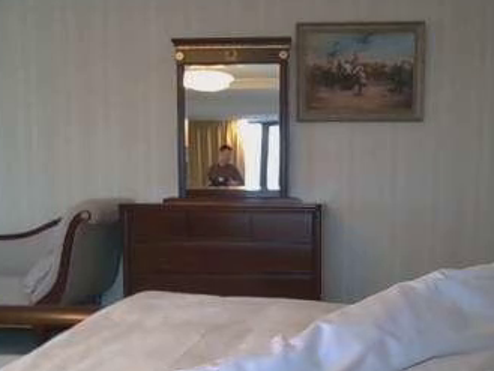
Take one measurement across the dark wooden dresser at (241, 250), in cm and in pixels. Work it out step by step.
Real span ≈ 107.6 cm
Opposite edges: (123, 250), (320, 250)
Span in pixels = 320 − 123 = 197 px
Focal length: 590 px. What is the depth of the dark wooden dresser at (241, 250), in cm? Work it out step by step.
Depth = focal length × real span / span in pixels = 590 × 107.6 / 197 = 322.3 cm
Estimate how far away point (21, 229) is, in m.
3.672
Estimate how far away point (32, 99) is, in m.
3.580
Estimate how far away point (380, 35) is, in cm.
346.0
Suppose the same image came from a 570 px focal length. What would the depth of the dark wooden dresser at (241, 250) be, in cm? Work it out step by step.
Depth = focal length × real span / span in pixels = 570 × 107.6 / 197 = 311.3 cm
